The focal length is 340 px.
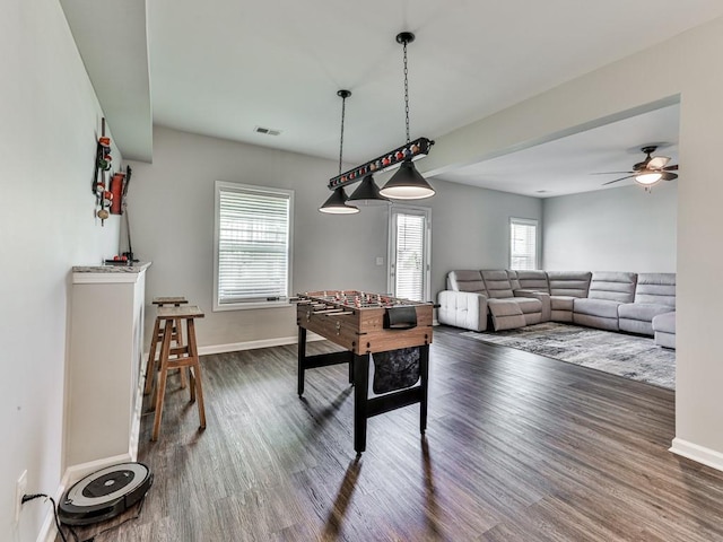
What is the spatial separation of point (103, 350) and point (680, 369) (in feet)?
11.7

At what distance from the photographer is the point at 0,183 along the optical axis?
1048 millimetres

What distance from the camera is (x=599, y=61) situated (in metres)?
2.64

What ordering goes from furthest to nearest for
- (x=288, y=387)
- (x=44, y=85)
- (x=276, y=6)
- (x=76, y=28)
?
(x=288, y=387) → (x=276, y=6) → (x=76, y=28) → (x=44, y=85)

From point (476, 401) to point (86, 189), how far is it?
3.39 metres

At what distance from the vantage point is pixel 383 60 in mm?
2707

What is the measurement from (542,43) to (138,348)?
382 centimetres

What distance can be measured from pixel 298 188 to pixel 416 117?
6.54ft

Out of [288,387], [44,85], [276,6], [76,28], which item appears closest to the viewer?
[44,85]

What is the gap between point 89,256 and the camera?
237cm

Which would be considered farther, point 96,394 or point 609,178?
point 609,178

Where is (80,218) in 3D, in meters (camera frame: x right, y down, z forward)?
(-1.73, -0.32, 2.11)

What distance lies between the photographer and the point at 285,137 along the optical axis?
14.3ft

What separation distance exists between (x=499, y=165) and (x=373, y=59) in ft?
11.5

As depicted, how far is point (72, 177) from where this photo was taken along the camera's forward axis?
1.92 metres

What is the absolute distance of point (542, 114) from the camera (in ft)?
10.3

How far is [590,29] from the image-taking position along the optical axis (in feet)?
7.56

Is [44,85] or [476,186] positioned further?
[476,186]

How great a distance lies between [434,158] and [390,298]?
7.48ft

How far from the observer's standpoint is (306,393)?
3.14 m

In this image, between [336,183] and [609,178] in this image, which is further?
[609,178]

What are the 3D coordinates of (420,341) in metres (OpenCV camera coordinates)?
(0.44, 0.52, 2.51)

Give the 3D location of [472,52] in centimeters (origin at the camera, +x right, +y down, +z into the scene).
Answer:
(84, -166, 259)
